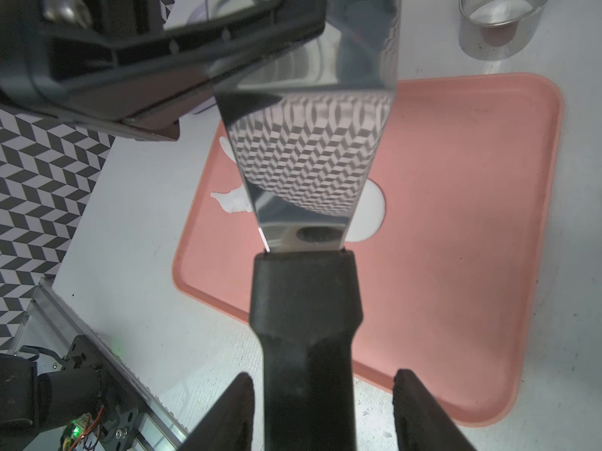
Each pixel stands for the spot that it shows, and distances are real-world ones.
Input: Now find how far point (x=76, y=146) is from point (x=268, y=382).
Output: ~63.7 centimeters.
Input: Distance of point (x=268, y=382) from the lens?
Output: ~7.8 centimeters.
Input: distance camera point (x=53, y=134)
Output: ~47.4 centimeters.
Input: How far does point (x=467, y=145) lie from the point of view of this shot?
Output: ~22.3 centimeters.
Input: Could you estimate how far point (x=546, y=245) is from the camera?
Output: ~18.5 centimeters.
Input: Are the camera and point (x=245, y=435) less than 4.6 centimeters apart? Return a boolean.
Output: False
